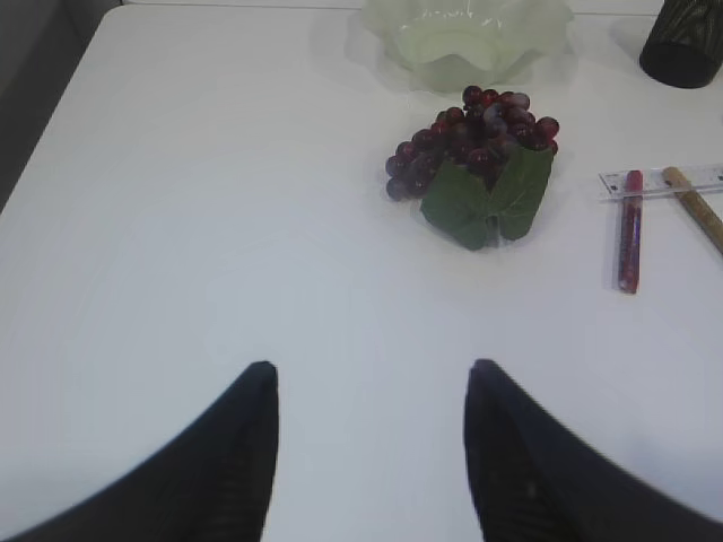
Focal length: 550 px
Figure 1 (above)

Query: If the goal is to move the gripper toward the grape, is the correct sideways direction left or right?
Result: right
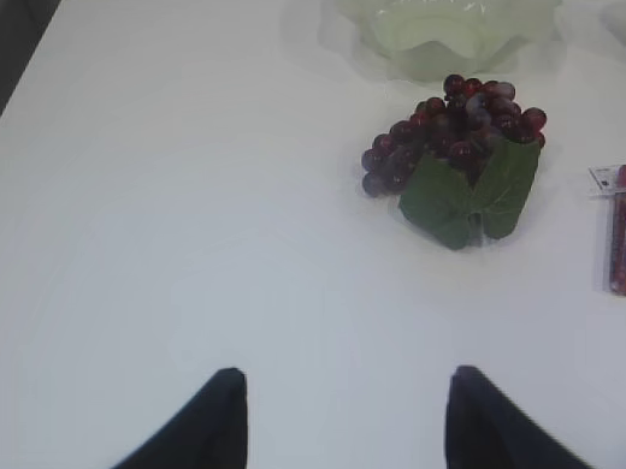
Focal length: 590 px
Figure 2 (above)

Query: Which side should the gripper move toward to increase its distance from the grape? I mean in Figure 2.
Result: left
